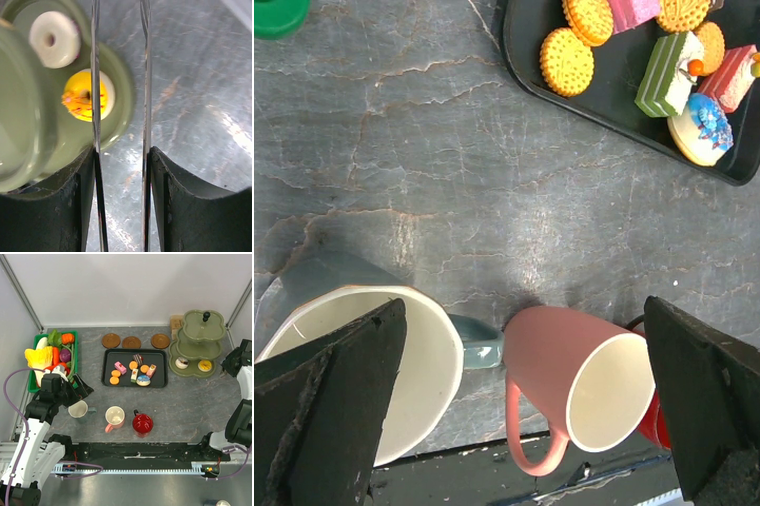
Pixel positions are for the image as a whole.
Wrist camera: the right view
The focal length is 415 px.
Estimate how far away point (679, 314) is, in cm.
12.1
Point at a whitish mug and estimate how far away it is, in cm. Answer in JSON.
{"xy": [425, 371], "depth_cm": 19.6}
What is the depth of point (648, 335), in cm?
14.2
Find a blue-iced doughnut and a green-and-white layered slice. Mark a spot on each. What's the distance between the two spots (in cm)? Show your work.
Blue-iced doughnut: pixel (701, 122), depth ≈ 35.9 cm
Green-and-white layered slice: pixel (665, 73), depth ≈ 35.0 cm
Offset in the image plane ≈ 5.2 cm
Depth offset = 35.9 − 35.0 = 0.9 cm
Distance = √(offset in the image plane² + depth offset²) = √(5.2² + 0.9²) = 5.3 cm
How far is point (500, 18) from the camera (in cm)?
28.8
